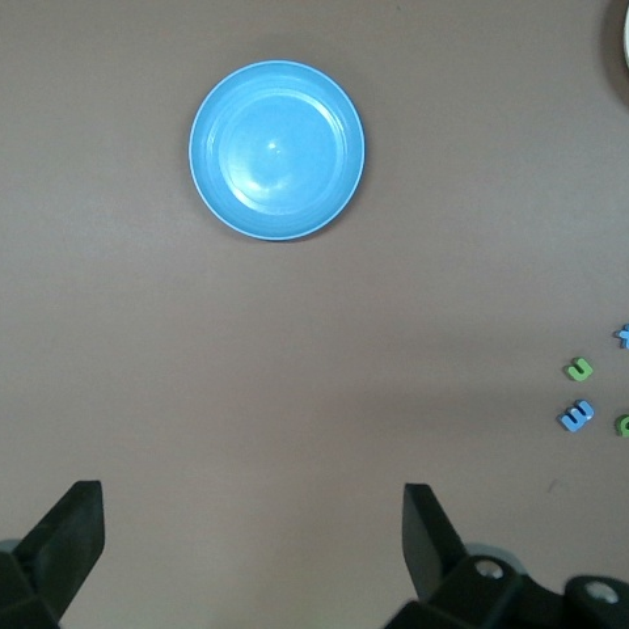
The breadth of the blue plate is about 197 mm.
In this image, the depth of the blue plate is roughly 588 mm.
